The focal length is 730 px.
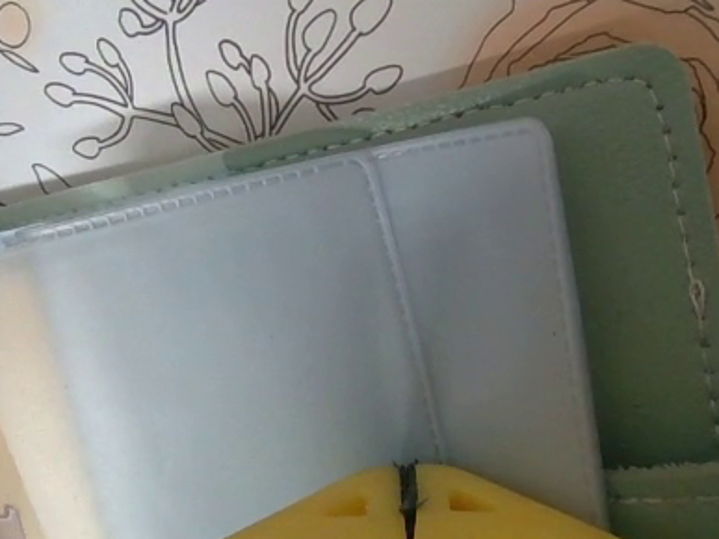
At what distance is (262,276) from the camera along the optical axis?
0.09 m

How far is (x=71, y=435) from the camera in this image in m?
0.11

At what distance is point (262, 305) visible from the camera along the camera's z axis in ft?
0.30

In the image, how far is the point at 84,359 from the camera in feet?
0.33

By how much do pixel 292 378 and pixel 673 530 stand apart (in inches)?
1.85

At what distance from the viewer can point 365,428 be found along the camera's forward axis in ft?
0.30

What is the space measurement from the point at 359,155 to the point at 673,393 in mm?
44

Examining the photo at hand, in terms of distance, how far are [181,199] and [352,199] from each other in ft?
0.07

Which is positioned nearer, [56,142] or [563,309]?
[563,309]

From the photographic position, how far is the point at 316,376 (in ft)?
0.30

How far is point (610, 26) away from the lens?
0.08 m

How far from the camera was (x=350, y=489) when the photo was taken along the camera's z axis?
0.280ft

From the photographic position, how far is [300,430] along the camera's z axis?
9.4cm

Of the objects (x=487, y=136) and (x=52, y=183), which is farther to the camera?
(x=52, y=183)

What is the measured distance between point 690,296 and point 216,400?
0.06 m

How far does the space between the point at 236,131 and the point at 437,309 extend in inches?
1.53

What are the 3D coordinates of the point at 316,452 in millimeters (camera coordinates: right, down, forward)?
(-5, 23, 95)

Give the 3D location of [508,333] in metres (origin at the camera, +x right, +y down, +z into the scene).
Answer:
(0.017, 0.007, 0.081)

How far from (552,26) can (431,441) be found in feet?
0.17

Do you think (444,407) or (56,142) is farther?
(56,142)

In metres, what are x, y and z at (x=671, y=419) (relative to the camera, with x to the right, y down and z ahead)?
(0.035, 0.017, 0.079)
